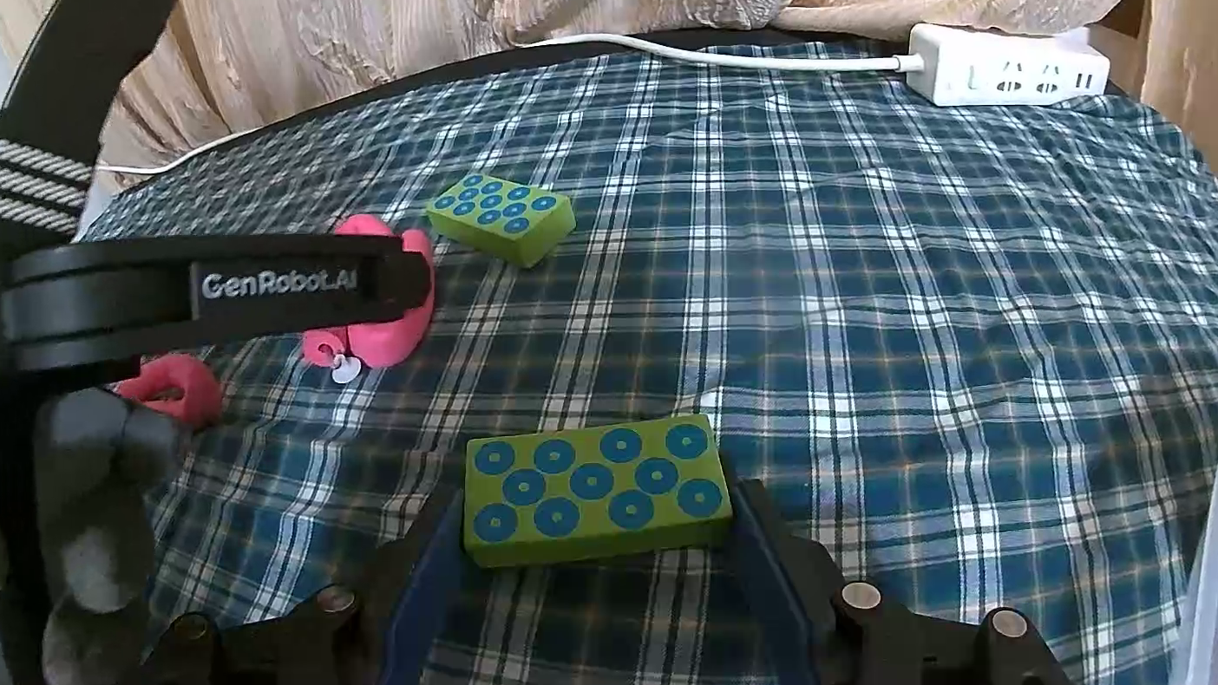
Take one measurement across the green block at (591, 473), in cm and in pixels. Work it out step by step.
Actual size ~ 3.0 cm
Endpoints: (586, 428), (601, 557)
Apparent size = sqrt((601 - 586)**2 + (557 - 428)**2) = 130 px
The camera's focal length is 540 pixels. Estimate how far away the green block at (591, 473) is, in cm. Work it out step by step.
Depth = focal length * actual size / apparent size = 540 * 3.0 / 130 = 12.5 cm
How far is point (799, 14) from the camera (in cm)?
28.7
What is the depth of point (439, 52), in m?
0.382
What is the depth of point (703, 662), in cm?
10.2
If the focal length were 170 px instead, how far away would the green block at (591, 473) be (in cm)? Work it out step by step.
Depth = focal length * actual size / apparent size = 170 * 3.0 / 130 = 3.9 cm
